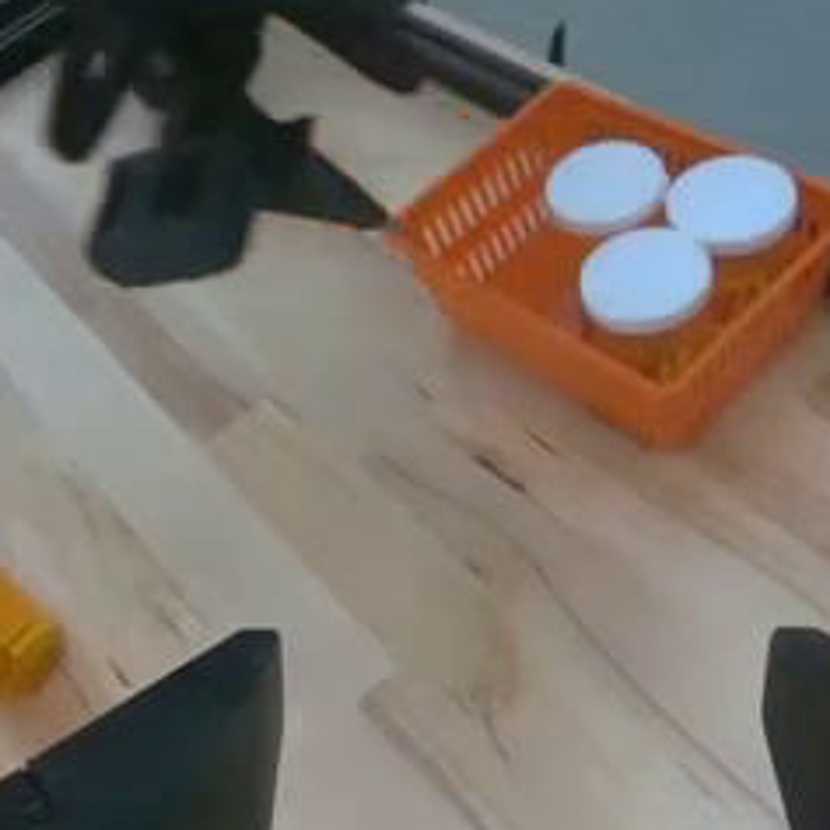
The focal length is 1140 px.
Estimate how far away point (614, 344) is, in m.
0.404
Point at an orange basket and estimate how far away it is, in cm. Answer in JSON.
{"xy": [478, 239], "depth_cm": 48.9}
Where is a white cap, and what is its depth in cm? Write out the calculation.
Pixel: (642, 281)
Endpoints: (583, 281), (709, 281)
Size in the image = 709 - 583 = 126 px
Physical size ≈ 4.3 cm
Depth = focal length × physical size / size in the image = 1140 × 4.3 / 126 = 38.9 cm
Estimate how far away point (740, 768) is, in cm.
35.5
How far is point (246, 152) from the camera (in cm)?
32.0
